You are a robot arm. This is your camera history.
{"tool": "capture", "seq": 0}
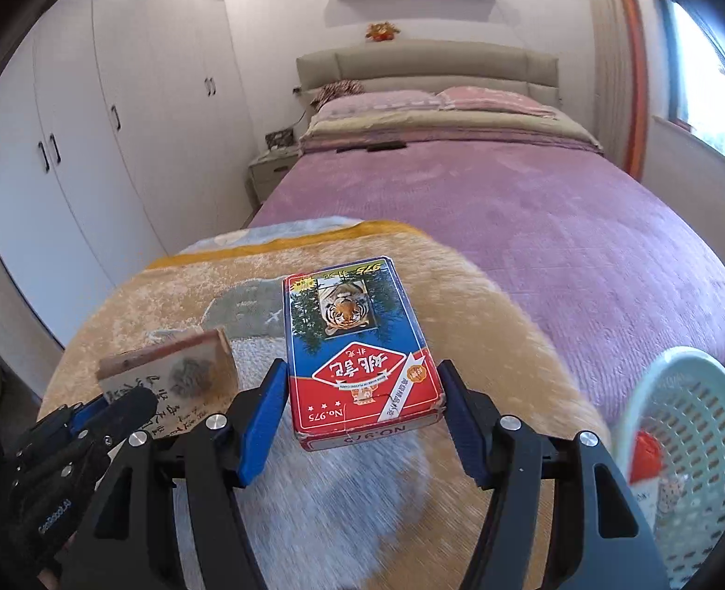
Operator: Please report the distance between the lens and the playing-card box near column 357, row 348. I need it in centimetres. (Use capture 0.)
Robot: 11.8cm
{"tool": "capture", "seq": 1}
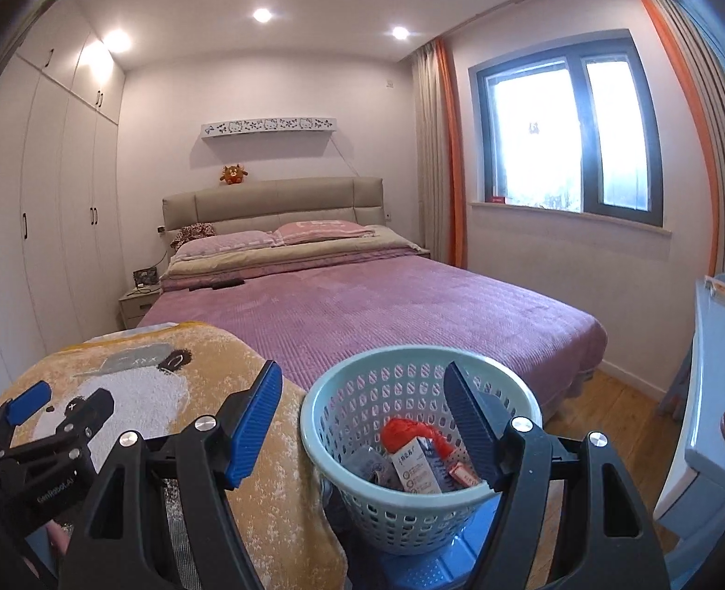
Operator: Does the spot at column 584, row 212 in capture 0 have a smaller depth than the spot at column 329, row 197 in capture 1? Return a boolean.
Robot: true
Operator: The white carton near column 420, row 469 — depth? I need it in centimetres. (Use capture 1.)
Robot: 30.6cm
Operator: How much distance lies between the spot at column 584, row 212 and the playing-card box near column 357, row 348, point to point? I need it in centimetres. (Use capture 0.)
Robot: 86.1cm
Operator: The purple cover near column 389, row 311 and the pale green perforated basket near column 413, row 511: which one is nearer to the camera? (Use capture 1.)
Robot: the pale green perforated basket
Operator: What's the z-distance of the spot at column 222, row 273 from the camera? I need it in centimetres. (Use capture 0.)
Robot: 26.8cm
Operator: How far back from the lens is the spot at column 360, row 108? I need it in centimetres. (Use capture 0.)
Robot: 126.6cm
